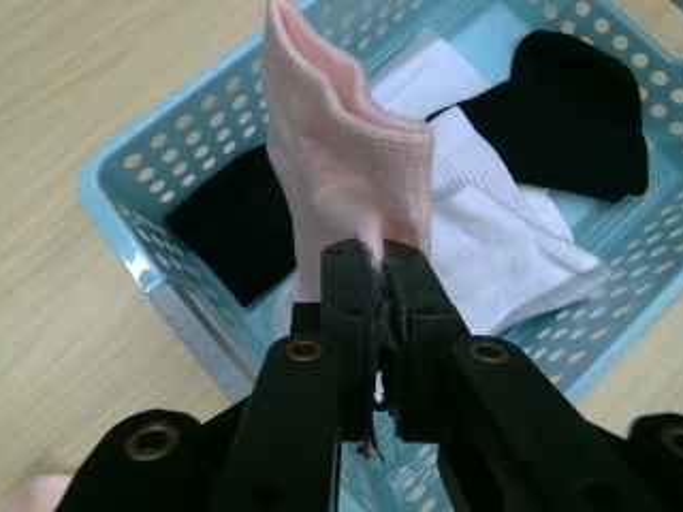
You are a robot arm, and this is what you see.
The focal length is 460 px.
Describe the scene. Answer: A black gripper holds a pink sock above a light blue plastic basket with round holes. Black and white socks lie inside the basket, which sits on a pale wood-look surface.
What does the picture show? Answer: The picture shows a black gripper holding a pink sock over a blue basket of black and white socks.
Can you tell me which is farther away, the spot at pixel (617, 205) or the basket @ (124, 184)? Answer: The spot at pixel (617, 205).
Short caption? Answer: Gripper sorting socks
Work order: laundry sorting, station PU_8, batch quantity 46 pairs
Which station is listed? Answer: The station listed is PU_8.
